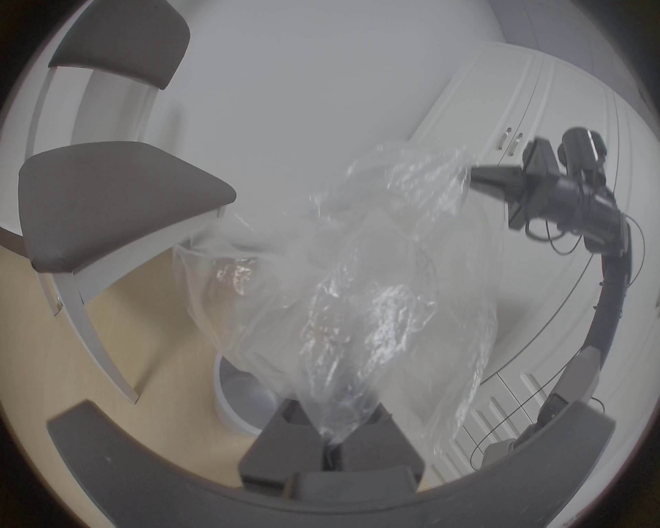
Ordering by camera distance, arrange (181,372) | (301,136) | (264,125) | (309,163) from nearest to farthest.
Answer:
1. (181,372)
2. (264,125)
3. (301,136)
4. (309,163)

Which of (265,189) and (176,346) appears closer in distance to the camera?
(176,346)

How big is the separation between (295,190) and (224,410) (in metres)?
0.844

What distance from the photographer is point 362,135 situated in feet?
2.495

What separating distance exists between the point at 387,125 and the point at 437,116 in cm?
28.3

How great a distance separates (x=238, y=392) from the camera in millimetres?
397

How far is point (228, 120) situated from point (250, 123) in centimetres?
8.5

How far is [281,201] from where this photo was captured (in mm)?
813

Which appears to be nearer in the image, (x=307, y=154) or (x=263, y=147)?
(x=263, y=147)

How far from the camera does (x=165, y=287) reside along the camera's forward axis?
0.489m

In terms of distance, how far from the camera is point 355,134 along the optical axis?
74.5cm

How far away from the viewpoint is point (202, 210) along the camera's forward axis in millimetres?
250

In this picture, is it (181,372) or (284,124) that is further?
(284,124)

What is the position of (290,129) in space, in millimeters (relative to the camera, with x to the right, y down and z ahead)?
(-160, -554, 615)

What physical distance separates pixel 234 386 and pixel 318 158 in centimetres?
93.4

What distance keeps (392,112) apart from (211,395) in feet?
4.463

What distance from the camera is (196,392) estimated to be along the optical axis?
32.9cm

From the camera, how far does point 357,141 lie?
30.39 inches

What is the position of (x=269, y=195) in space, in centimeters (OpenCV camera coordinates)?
(-27.7, -32.1, 76.6)

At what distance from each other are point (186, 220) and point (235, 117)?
0.540m

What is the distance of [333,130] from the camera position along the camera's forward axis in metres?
0.694

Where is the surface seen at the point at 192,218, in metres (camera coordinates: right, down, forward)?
(-0.240, -0.081, 0.259)

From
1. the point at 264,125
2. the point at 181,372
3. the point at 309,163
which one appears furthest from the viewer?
the point at 309,163
